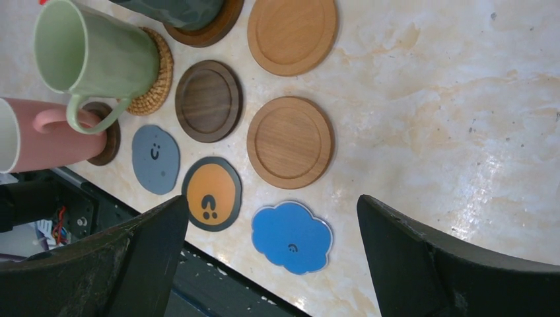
The dark coaster @ (98, 108), left of the hand or right of it?
Left.
Fingertips: closer than 60 centimeters to the woven coaster @ (146, 104)? True or false?
True.
from the fingertips, is the pale green cup under 40 centimeters away
True or false?
True.
